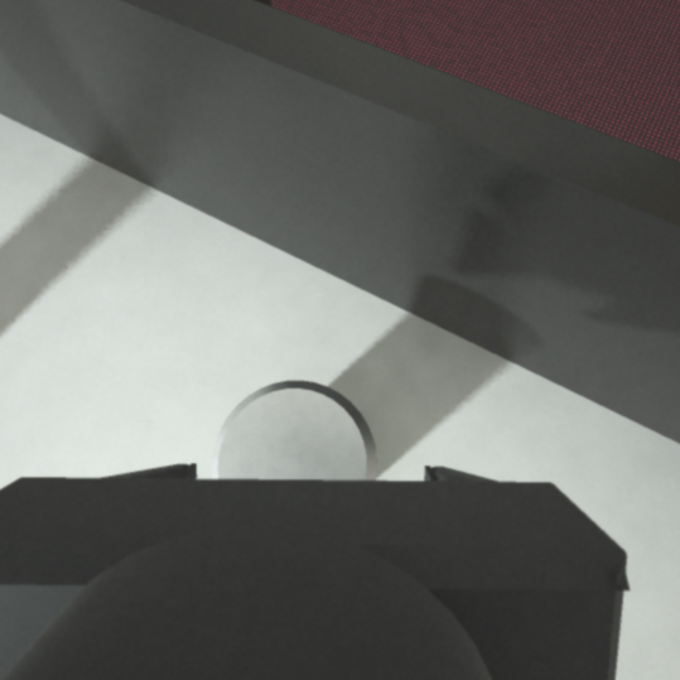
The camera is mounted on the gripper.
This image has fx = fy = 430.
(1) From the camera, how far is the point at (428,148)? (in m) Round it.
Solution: 0.14 metres
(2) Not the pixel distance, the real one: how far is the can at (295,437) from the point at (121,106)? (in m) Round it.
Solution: 0.20 metres
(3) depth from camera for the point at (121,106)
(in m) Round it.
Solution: 0.23 metres
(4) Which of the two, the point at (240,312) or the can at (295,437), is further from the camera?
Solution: The point at (240,312)
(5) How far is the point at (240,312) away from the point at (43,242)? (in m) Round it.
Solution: 0.17 metres
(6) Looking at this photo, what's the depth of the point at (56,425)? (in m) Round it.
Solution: 0.30 metres
